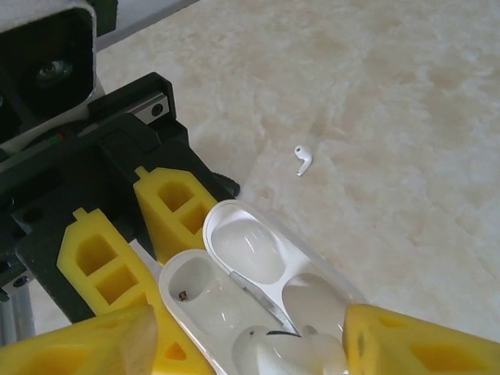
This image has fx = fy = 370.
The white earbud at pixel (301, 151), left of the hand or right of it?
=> Right.
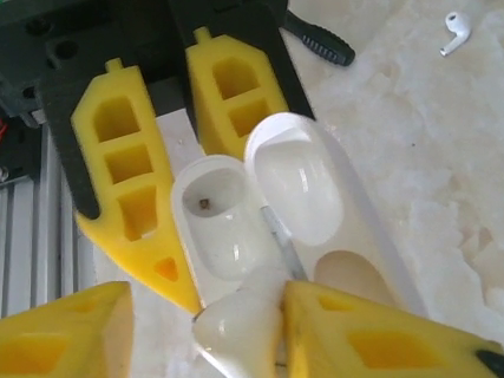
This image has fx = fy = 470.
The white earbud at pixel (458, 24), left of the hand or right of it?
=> Right.
